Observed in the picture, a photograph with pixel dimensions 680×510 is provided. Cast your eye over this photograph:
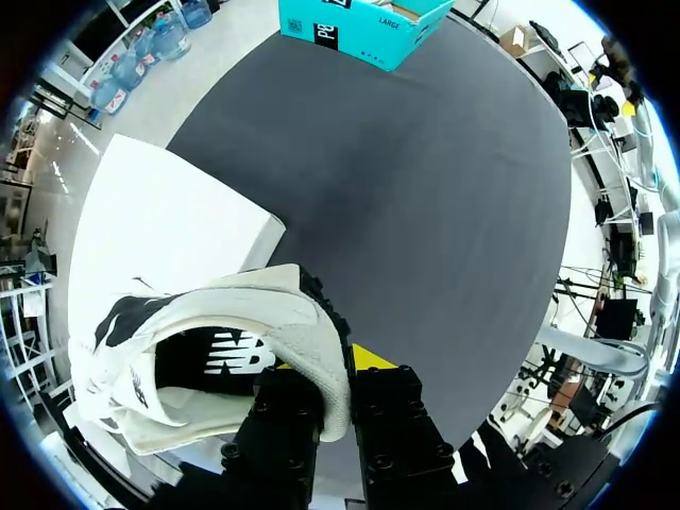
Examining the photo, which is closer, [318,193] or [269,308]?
[269,308]

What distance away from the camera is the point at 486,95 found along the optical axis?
0.369 meters

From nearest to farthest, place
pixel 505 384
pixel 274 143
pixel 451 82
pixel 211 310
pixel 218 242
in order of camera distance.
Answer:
pixel 211 310, pixel 218 242, pixel 274 143, pixel 451 82, pixel 505 384

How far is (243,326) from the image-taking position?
0.280 feet

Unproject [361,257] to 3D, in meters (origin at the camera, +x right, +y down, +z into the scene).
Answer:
(0.036, -0.004, 0.348)

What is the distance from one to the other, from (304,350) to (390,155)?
35.4 cm

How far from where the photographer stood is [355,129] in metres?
0.338

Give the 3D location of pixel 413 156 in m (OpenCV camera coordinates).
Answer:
(0.133, -0.183, 0.351)

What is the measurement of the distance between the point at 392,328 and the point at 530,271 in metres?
0.387

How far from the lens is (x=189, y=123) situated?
0.994ft

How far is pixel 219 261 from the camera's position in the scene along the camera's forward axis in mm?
210

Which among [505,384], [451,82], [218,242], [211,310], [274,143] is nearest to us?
[211,310]

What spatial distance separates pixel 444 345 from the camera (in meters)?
0.374

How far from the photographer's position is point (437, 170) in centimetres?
35.7

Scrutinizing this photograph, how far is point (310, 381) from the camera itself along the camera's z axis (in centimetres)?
8.1

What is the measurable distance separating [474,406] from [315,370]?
1.885 ft

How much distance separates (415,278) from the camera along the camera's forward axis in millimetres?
360

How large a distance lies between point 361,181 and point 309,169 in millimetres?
85

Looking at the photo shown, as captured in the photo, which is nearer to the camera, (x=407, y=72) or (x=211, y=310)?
(x=211, y=310)

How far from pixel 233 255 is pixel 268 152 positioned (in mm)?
207

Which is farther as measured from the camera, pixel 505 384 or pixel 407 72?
pixel 505 384

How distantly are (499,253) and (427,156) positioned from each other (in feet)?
0.812

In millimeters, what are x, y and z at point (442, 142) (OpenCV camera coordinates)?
(201, -226, 357)
